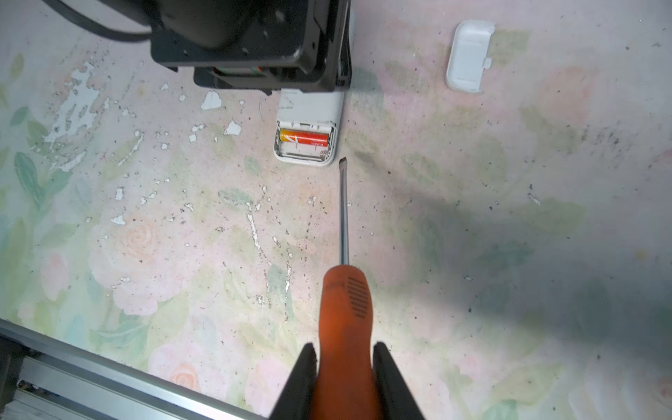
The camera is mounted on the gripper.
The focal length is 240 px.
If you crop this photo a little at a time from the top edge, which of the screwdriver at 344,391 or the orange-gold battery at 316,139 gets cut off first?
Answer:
the orange-gold battery
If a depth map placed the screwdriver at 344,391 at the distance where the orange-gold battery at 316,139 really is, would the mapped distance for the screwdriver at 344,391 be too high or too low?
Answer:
too high
